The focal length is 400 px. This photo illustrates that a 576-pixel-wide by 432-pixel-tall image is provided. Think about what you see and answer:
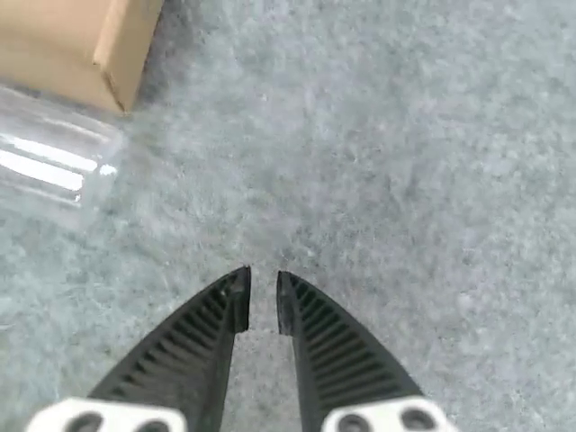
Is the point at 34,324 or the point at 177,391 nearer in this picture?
the point at 177,391

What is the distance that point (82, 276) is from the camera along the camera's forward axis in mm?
181

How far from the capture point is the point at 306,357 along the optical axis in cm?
9.6

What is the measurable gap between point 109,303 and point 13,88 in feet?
0.339

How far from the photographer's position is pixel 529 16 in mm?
238

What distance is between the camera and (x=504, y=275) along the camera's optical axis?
0.229m

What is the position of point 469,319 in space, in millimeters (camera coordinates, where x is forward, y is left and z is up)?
(223, -95, -56)

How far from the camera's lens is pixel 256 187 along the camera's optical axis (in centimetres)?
19.9

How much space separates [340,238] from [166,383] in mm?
135

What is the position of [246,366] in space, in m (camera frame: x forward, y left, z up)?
(0.195, 0.024, -0.072)

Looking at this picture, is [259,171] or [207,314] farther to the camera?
[259,171]

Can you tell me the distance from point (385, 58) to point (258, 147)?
0.085m

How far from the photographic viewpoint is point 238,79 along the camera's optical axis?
7.85 inches

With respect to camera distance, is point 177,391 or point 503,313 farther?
point 503,313

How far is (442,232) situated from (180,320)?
0.160 m

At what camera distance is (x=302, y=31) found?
0.207m

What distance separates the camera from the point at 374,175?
0.699 ft

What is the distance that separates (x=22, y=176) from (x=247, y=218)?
0.100 meters

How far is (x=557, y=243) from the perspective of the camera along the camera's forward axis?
0.238m

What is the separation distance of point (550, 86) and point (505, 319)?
139 millimetres

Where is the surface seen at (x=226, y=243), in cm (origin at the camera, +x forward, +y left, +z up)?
(19.5, 3.3, -1.3)
